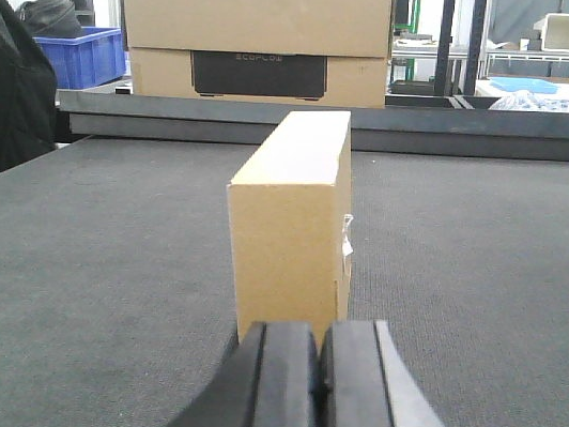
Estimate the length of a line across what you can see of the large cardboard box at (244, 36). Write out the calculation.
Actual size ≈ 45.7 cm
Opposite edges: (127, 31), (391, 43)
Size in pixels = √((391 - 127)² + (43 - 31)²) = 264 px
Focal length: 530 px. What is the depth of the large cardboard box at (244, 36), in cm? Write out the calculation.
Distance from the camera = focal length · actual size / size in pixels = 530 · 45.7 / 264 = 91.7 cm
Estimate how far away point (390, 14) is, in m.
0.896
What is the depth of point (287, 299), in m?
0.309
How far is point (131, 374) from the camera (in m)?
0.352
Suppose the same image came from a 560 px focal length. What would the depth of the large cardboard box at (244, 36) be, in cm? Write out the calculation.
Distance from the camera = focal length · actual size / size in pixels = 560 · 45.7 / 264 = 96.9 cm
